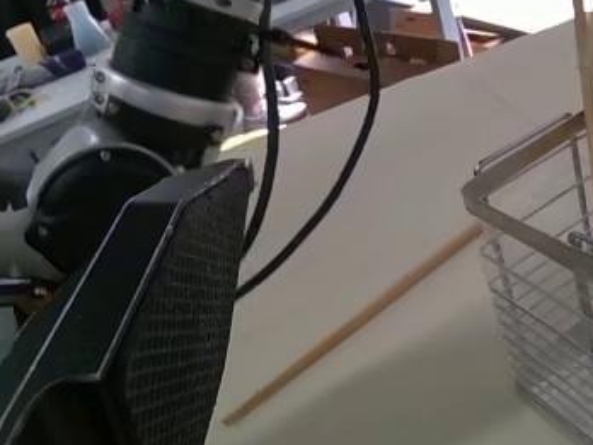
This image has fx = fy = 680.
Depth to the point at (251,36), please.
30.0 cm.
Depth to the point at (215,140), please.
31.8 cm.
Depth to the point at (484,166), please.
27.1 cm.
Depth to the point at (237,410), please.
42.4 cm.
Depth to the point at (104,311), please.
6.5 cm.
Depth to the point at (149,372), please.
6.7 cm.
